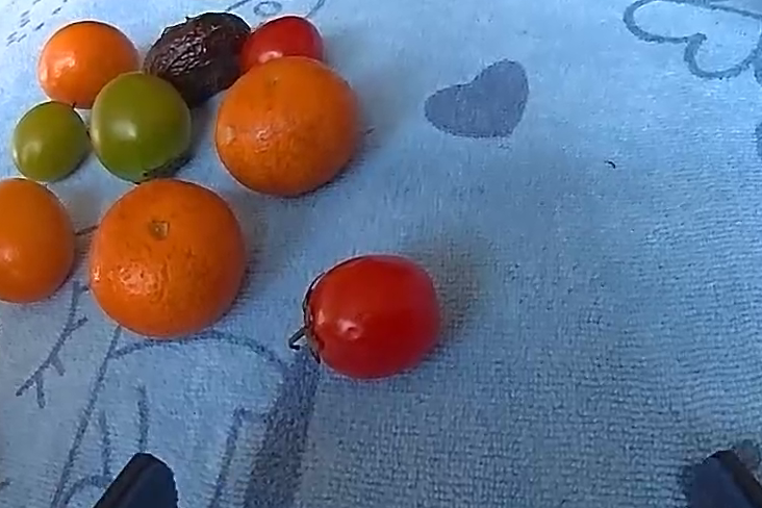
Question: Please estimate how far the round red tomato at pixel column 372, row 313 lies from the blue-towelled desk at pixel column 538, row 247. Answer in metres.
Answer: About 0.047 metres.

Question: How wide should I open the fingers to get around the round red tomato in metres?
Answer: About 0.028 metres.

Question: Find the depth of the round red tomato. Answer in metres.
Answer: About 0.124 metres.

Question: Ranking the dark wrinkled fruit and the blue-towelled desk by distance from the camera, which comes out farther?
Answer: The dark wrinkled fruit.

